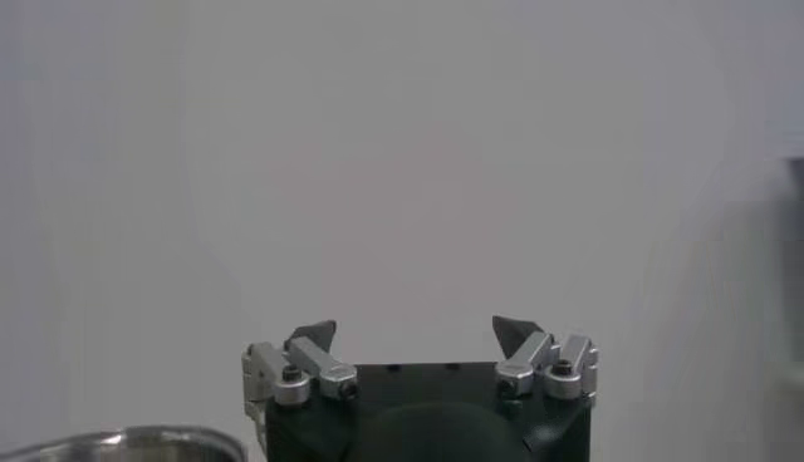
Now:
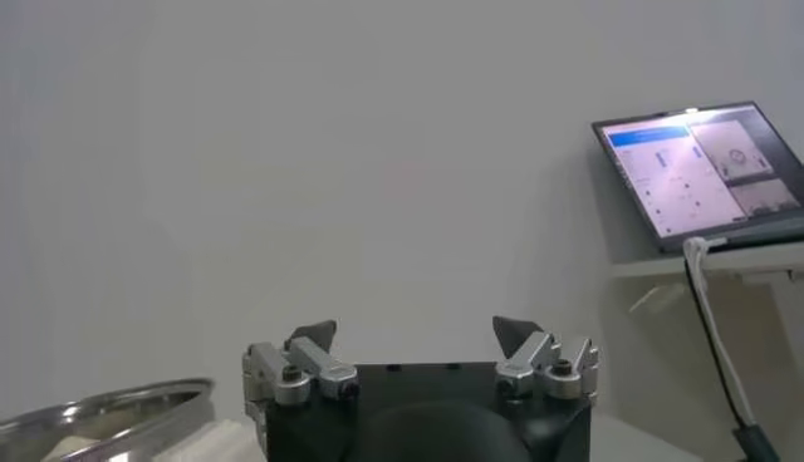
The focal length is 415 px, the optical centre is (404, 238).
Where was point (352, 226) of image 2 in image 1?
[442, 265]
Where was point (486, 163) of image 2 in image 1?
[620, 204]
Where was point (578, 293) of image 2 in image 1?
[732, 389]
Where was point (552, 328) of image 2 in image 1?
[685, 428]
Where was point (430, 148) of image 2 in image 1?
[547, 180]
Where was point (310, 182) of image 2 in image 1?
[401, 210]
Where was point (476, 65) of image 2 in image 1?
[623, 76]
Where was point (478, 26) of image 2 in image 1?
[631, 24]
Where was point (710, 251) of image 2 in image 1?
out of view
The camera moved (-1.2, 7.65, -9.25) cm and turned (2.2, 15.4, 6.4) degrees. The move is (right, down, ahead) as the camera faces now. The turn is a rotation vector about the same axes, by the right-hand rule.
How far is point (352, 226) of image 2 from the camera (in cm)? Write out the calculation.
In image 1: (442, 265)
Lens distortion: small
With the camera's turn undone = (442, 265) rotated by (-2.2, -15.4, -6.4) degrees = (333, 283)
Shift in y = 283 - 226 = 57 px
Pixels from centre = 283 - 238 = 45 px
Depth = (focal length * move down - pixels from centre * move ahead) / shift = (415 * 7.65 - 45 * (-9.25)) / 57 = (3174.75 - (-416.25)) / 57 = 3591 / 57 = 63.0 cm
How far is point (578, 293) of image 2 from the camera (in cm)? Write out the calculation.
In image 1: (732, 389)
Lens distortion: small
With the camera's turn undone = (732, 389) rotated by (-2.2, -15.4, -6.4) degrees = (595, 356)
Shift in y = 356 - 293 = 63 px
Pixels from centre = 356 - 238 = 118 px
Depth = (focal length * move down - pixels from centre * move ahead) / shift = (415 * 7.65 - 118 * (-9.25)) / 63 = (3174.75 - (-1091.5)) / 63 = 4266.25 / 63 = 67.7 cm
